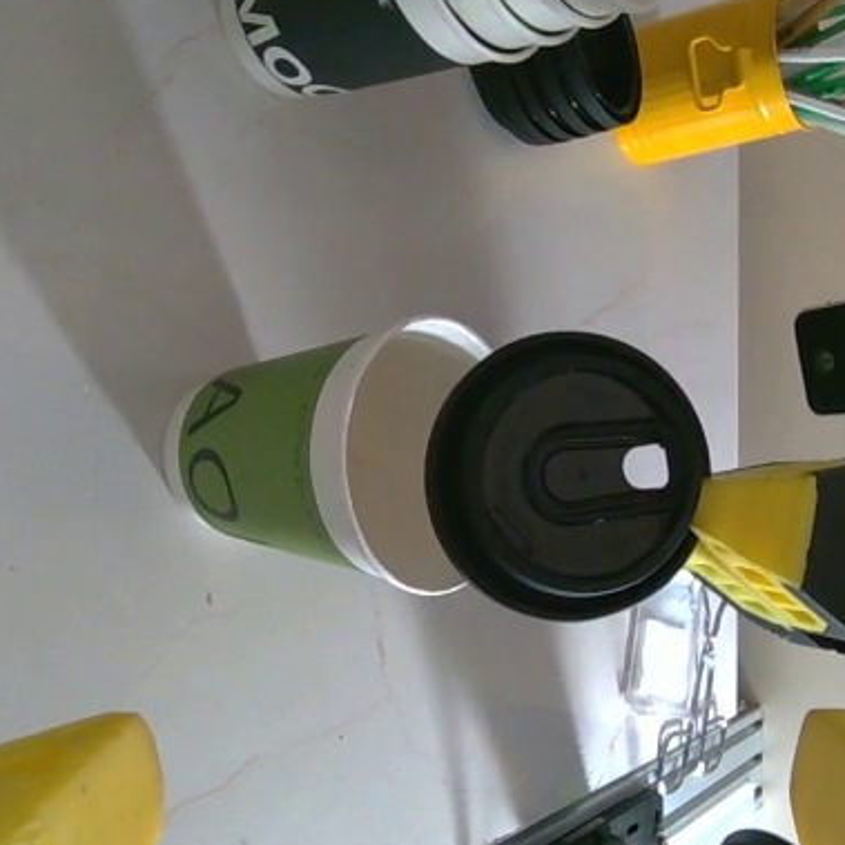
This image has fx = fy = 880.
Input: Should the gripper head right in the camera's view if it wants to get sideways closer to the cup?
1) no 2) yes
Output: 1
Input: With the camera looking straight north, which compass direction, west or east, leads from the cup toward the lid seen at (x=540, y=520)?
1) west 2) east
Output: 2
